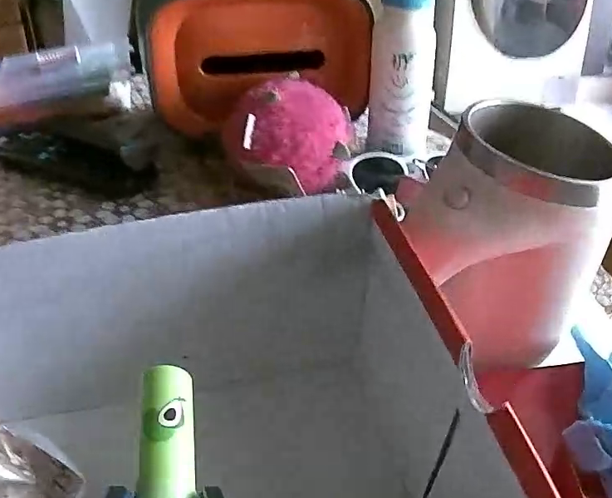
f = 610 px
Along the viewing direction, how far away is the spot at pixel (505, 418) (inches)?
7.4 in
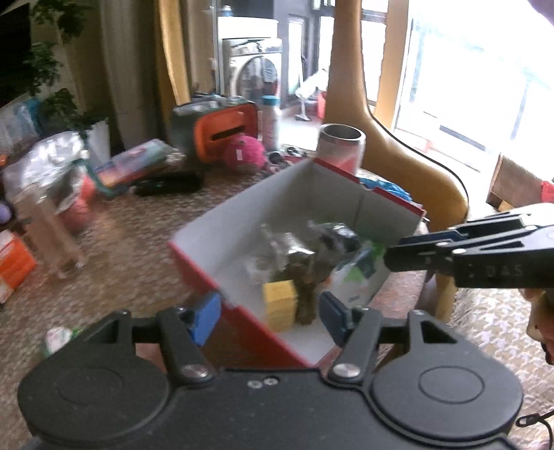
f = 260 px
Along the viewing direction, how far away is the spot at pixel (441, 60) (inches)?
61.7 in
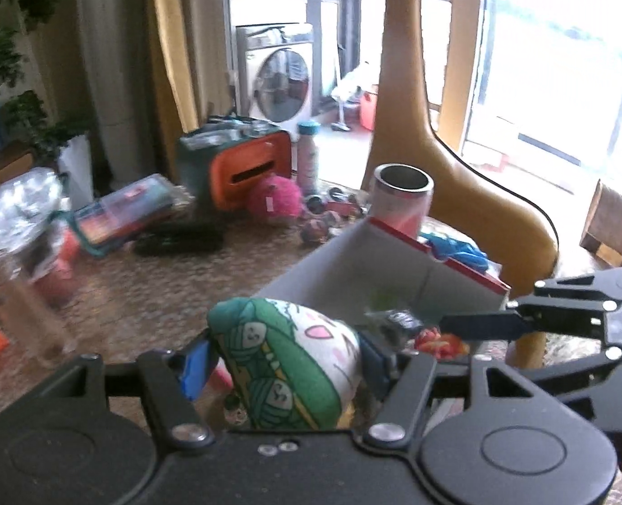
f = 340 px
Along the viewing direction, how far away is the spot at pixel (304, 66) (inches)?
77.1 in
